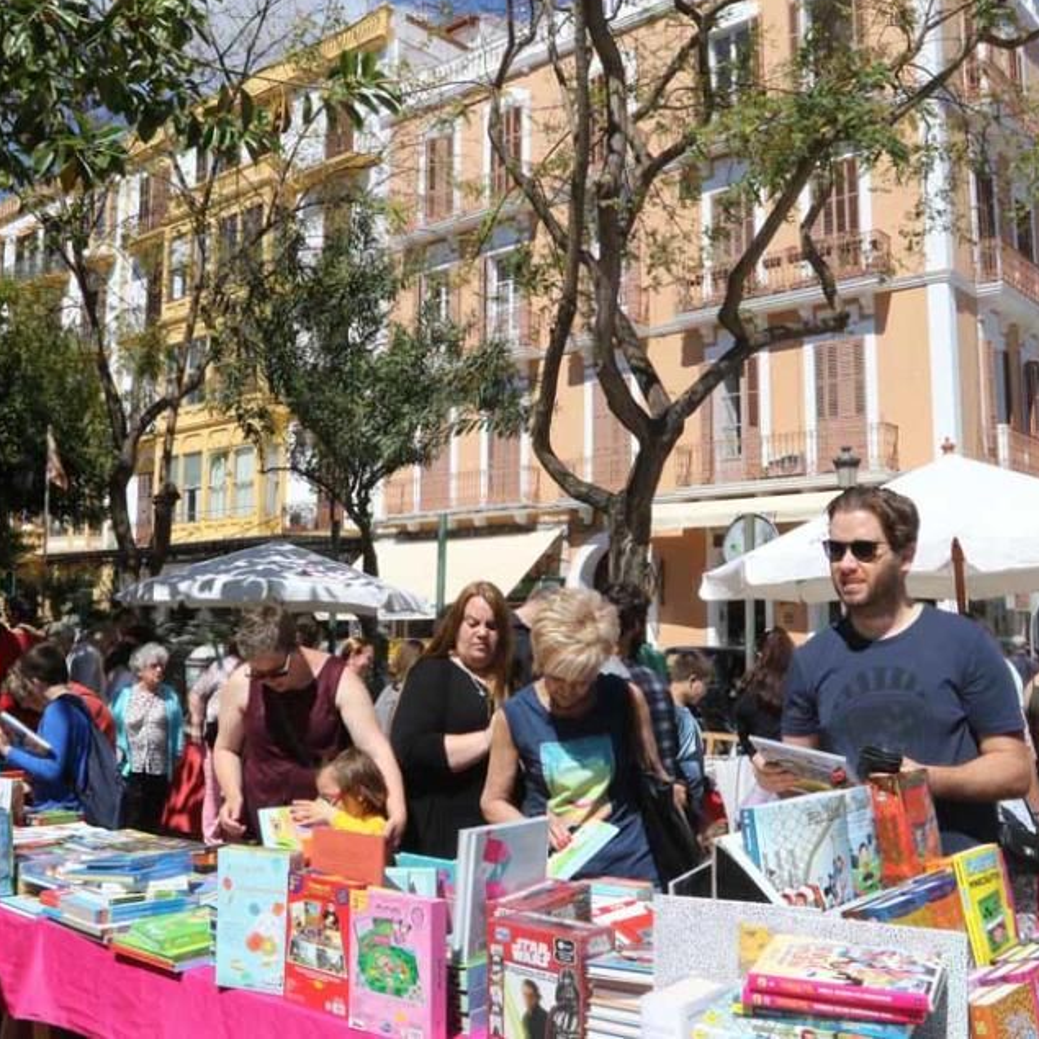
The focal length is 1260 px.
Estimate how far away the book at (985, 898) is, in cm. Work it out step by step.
Endpoints: (974, 847), (997, 958)
True size ≈ 21.6 cm
Size in the image = √((997 − 974)² + (958 − 847)²) = 113 px
Distance from the camera = focal length × true size / size in the image = 1260 × 21.6 / 113 = 240.8 cm
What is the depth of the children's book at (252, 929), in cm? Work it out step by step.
Endpoints: (253, 845), (244, 990)
True size ≈ 35.3 cm
Size in the image = √((253 − 244)² + (990 − 845)²) = 145 px
Distance from the camera = focal length × true size / size in the image = 1260 × 35.3 / 145 = 306.7 cm
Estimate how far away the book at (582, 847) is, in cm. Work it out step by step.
Endpoints: (549, 878), (608, 821)
True size ≈ 22.3 cm
Size in the image = √((608 − 549)² + (878 − 821)²) = 82 px
Distance from the camera = focal length × true size / size in the image = 1260 × 22.3 / 82 = 342.7 cm
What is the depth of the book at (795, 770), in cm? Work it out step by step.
Endpoints: (753, 767), (848, 766)
True size ≈ 20.7 cm
Size in the image = √((848 − 753)² + (767 − 766)²) = 95 px
Distance from the camera = focal length × true size / size in the image = 1260 × 20.7 / 95 = 274.5 cm
